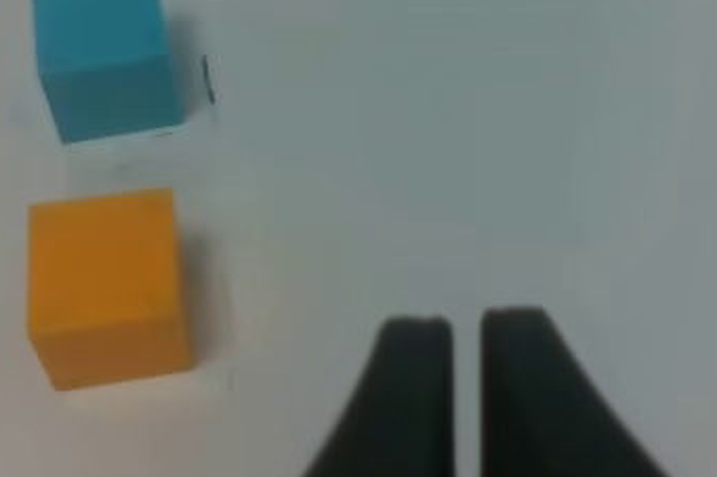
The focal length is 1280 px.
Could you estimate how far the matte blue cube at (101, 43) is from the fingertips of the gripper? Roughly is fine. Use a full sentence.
The matte blue cube at (101, 43) is located 12 inches from the end effector's fingertips.
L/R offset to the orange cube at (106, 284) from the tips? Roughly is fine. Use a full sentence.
To be in line with the orange cube at (106, 284), the fingertips should slide 3 inches to the left.
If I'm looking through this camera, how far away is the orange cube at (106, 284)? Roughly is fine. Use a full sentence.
The camera sees the orange cube at (106, 284) at a depth of 14 inches.
